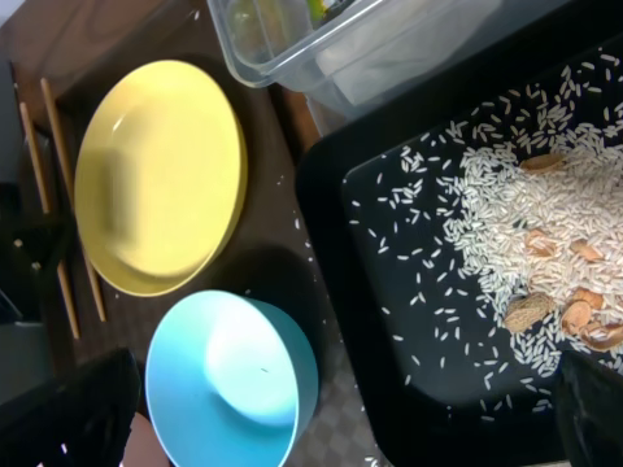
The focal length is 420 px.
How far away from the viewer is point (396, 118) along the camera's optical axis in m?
0.229

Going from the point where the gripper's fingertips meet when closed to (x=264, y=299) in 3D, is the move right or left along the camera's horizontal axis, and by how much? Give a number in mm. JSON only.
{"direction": "left", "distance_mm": 39}

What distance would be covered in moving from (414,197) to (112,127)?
0.879ft

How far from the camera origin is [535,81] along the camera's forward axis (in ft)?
0.702

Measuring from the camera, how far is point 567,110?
20.6cm

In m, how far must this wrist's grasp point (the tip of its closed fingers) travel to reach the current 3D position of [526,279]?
0.158

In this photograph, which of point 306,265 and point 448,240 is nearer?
point 448,240

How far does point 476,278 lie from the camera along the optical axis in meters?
0.226

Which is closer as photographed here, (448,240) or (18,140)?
(448,240)

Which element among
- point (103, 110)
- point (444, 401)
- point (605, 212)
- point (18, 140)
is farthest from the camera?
point (18, 140)

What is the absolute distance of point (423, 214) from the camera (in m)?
0.243

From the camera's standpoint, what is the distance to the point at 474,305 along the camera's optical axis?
0.226 meters

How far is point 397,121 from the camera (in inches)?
9.13

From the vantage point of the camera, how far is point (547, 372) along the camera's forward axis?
0.674 feet

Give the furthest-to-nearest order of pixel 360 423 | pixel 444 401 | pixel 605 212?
1. pixel 360 423
2. pixel 444 401
3. pixel 605 212

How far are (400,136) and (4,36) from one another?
0.510m

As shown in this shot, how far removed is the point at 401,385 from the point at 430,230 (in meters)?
0.092

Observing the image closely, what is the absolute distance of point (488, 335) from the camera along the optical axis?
22.1 centimetres

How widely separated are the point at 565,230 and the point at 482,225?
0.041 meters

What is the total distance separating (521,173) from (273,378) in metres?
0.201

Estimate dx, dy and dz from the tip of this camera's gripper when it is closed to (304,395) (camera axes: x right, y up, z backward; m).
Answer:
(-0.010, -0.057, -0.143)

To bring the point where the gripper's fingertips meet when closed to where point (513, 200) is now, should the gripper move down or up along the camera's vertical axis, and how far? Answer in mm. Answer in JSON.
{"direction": "up", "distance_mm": 52}

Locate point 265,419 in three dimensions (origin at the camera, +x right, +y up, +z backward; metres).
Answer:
(-0.031, -0.127, -0.288)

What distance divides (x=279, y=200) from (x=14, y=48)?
41.4 centimetres

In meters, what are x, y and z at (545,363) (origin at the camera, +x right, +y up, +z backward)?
(0.119, -0.067, -0.206)

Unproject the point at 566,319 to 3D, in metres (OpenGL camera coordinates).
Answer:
(0.127, -0.043, -0.201)

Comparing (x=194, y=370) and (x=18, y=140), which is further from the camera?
(x=18, y=140)
